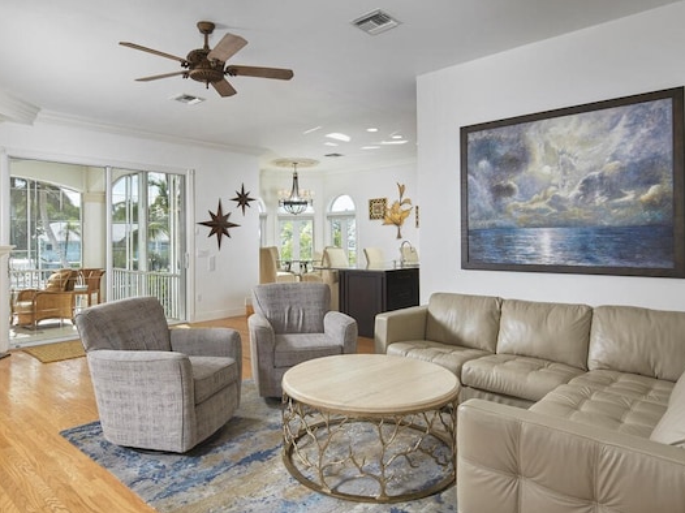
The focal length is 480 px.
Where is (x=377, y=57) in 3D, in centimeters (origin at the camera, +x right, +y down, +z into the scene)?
(28, -162, 404)

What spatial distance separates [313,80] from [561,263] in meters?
2.71

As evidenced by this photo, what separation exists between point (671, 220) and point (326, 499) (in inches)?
108

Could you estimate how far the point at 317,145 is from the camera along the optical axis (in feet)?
25.3

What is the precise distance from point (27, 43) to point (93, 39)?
0.54 meters

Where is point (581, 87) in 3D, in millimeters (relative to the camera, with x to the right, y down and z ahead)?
(1701, -1198, 3559)

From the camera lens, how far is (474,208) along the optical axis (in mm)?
4093

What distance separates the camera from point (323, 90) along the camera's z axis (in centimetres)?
489

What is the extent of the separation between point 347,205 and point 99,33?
24.8 ft

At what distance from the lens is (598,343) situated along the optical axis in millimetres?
3067

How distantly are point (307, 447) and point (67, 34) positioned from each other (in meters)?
3.31

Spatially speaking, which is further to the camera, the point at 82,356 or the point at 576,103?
the point at 82,356

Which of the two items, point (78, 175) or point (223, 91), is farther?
point (78, 175)

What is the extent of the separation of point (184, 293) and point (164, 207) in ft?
4.23

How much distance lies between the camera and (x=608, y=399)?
2.39 m

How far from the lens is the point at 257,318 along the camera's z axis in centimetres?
372

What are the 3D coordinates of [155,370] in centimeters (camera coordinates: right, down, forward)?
(-101, 62, 255)

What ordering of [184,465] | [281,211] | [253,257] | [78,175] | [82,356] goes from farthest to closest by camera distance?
[281,211]
[253,257]
[78,175]
[82,356]
[184,465]

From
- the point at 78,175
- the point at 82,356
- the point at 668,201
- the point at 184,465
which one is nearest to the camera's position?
the point at 184,465

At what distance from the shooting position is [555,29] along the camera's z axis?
140 inches

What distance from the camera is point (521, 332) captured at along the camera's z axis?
3383 mm

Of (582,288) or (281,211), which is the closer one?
(582,288)

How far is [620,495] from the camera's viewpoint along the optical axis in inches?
53.3
